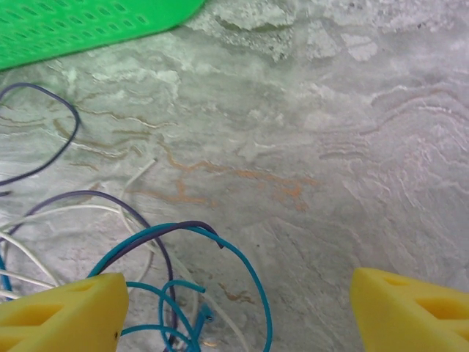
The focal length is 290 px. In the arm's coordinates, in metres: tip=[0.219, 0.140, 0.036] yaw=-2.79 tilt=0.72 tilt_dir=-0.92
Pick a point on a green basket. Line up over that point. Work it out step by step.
Green basket: pixel (39, 29)
Spot straight below the gripper: (253, 277)
Offset right in the picture ≈ -0.086 m
Offset up in the picture ≈ 0.108 m
Picture right, in the arm's axes = (cos(yaw), sin(yaw)) = (cos(-2.79), sin(-2.79)) = (-0.939, -0.344)
Picture up, in the arm's axes = (-sin(yaw), cos(yaw)) = (0.344, -0.939)
Move = offset right × picture right + offset up × picture up = -0.086 × (-0.939, -0.344) + 0.108 × (0.344, -0.939) = (0.118, -0.072) m
Goal = tip + move = (0.219, 0.140) + (0.118, -0.072) = (0.337, 0.068) m
Length of the move = √(0.118² + (-0.072)²) = 0.138 m
Lined up before the move (within 0.02 m)? 0.138 ≥ 0.02, so no
